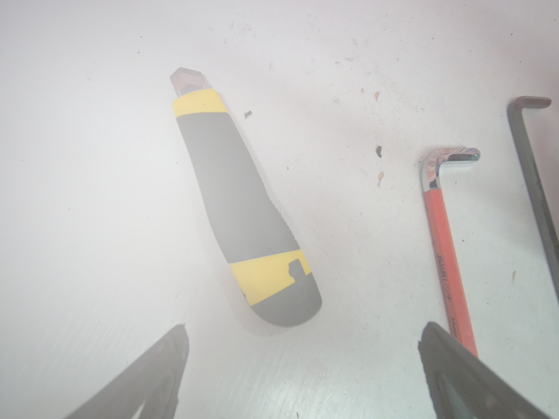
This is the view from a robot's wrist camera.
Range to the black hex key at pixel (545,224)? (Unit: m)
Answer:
0.162
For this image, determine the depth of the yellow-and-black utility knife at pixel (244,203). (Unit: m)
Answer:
0.133
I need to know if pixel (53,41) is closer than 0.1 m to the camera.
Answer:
no
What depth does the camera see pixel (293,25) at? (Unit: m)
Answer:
0.181
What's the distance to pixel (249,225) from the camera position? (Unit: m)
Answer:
0.130
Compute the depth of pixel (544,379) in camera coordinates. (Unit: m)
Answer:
0.145
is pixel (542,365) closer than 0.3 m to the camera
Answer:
yes
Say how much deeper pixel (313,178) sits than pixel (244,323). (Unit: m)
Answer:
0.021
